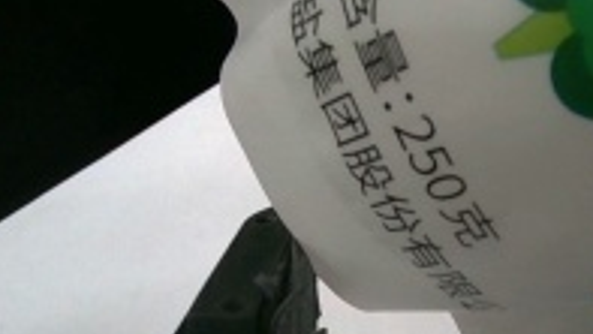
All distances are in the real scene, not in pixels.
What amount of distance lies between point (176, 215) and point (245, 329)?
0.254 meters

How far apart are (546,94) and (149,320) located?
229 millimetres

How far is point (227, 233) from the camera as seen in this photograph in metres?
0.295

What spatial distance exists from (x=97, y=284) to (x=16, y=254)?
0.078 metres

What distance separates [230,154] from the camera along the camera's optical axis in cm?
36.3

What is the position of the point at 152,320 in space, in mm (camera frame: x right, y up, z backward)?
(-54, -59, -258)

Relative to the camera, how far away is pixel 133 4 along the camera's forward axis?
1.087m

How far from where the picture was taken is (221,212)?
312 mm

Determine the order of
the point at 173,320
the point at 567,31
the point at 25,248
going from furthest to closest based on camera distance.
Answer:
the point at 25,248 > the point at 173,320 > the point at 567,31

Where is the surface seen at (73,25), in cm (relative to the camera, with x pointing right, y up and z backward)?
(-32.2, 20.7, -104.8)

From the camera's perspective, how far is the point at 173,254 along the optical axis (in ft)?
0.965

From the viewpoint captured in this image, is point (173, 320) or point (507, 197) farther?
point (173, 320)

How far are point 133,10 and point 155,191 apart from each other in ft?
2.609

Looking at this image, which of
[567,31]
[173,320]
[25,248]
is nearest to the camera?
[567,31]

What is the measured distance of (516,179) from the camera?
0.190 ft

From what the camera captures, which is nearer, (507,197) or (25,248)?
(507,197)

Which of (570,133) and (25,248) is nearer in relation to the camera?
(570,133)

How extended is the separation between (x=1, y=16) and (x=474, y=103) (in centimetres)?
103.8

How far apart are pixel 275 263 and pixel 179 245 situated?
219 mm

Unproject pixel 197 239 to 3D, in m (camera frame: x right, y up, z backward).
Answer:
(-0.043, -0.032, -0.299)

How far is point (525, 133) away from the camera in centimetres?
5.5

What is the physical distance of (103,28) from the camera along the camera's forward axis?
3.523 ft

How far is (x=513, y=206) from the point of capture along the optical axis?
6.0 cm
